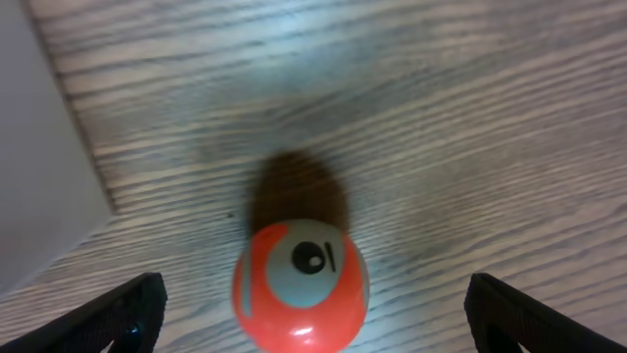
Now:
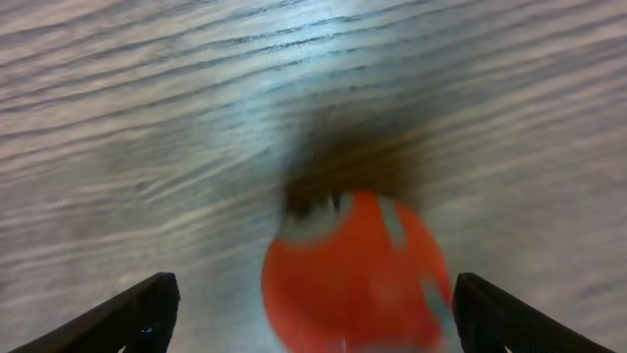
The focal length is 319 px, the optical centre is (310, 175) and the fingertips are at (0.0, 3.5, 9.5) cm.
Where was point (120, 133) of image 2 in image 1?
[256, 62]
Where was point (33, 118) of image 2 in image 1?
[175, 44]
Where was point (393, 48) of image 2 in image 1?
out of view
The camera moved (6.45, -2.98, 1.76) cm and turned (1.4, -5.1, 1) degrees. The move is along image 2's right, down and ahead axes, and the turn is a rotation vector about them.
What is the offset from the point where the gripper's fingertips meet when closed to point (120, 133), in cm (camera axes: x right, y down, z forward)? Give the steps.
Match in image 1: (256, 62)
Lens distortion: small
Corrected for the turn = (256, 62) rotated by (-1.4, 5.1, -1) degrees = (283, 73)
Shift in x = 283 − 120 = 163 px
Pixels from centre = 283 − 310 = -27 px
Depth = (focal length × move right − pixels from centre × move ahead) ÷ shift = (319 × 6.45 − (-27) × 1.76) ÷ 163 = (2057.55 − (-47.52)) ÷ 163 = 2105.07 ÷ 163 = 12.9 cm
Right of the camera = (x − centre x) × depth ÷ focal length = (120 − 310) × 12.9 ÷ 319 = -7.7 cm
Down from the camera = (y − centre y) × depth ÷ focal length = (133 − 175) × 12.9 ÷ 319 = -1.7 cm
From the fingertips = (right, down, depth) − fingertips = (-7.7, -1.7, 12.9) − (0.0, 3.5, 9.5) = (-7.7, -5.2, 3.4) cm
Would the fingertips close on that exact spot? no
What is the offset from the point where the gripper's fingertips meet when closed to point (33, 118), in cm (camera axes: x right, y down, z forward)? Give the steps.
Match in image 1: (175, 44)
Lens distortion: small
Corrected for the turn = (175, 44) rotated by (-1.4, 5.1, -1) degrees = (206, 59)
Shift in x = 206 − 33 = 173 px
Pixels from centre = 206 − 310 = -104 px
Depth = (focal length × move right − pixels from centre × move ahead) ÷ shift = (319 × 6.45 − (-104) × 1.76) ÷ 173 = (2057.55 − (-183.04)) ÷ 173 = 2240.59 ÷ 173 = 13.0 cm
Right of the camera ≈ -11.5 cm
Down from the camera ≈ -2.3 cm
From the fingertips = (right, down, depth) − fingertips = (-11.5, -2.3, 13.0) − (0.0, 3.5, 9.5) = (-11.5, -5.8, 3.5) cm
Would the fingertips close on that exact spot? no
